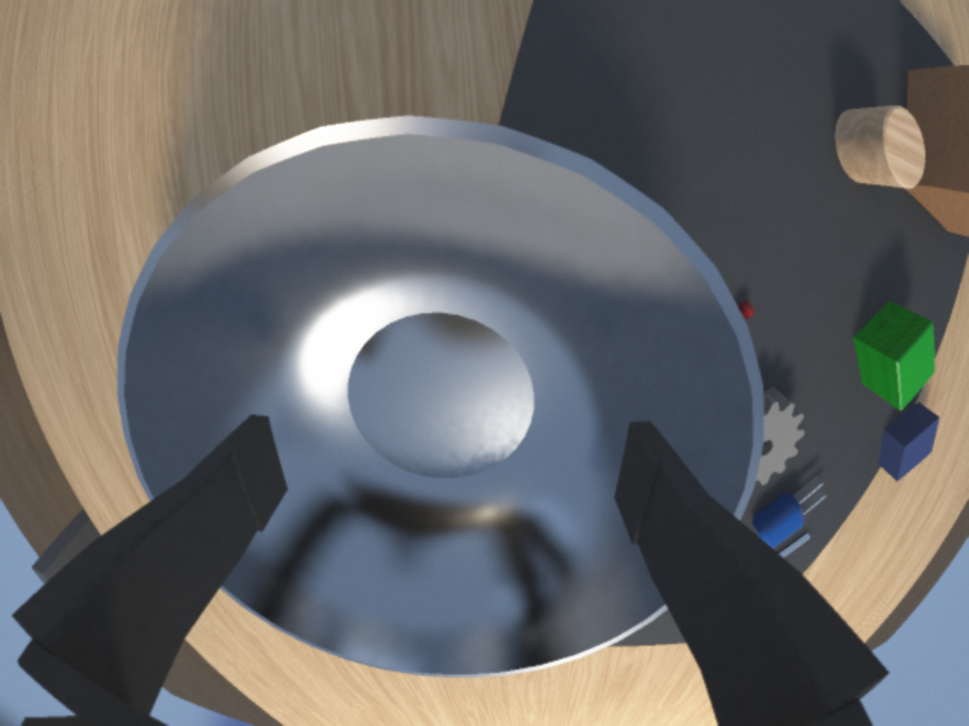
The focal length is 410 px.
- Does the TCP fall short of the block near (907, 440) after 15 mm along its heading?
- Yes
- Give the distance from the end effector fingertips to the plug near (786, 513).
- 177 mm, roughly.
- is the block near (895, 354) more right than the gripper fingers
- Yes
- How much left-right adjustment before the fingers are lined up with the cylinder near (878, 145)?
- That's 147 mm right.
- How far must the arm move sideways so the gripper is aligned with the block near (907, 440)?
- My estimate is 243 mm right.
